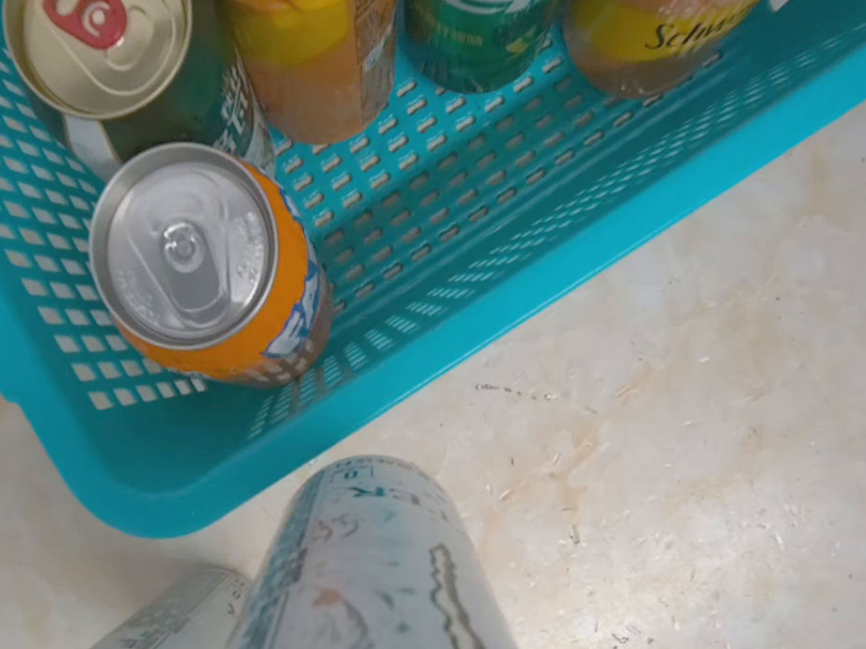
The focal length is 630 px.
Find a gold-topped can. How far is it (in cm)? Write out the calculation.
Location: (125, 55)
Endpoints: (37, 94), (225, 21)
Span in the image = √((225 - 37)² + (94 - 21)²) = 202 px
Actual span ≈ 5.8 cm
Distance = focal length × actual span / span in the image = 630 × 5.8 / 202 = 18.1 cm
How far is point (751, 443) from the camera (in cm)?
28.4
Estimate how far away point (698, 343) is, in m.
0.283
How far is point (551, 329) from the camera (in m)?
0.285
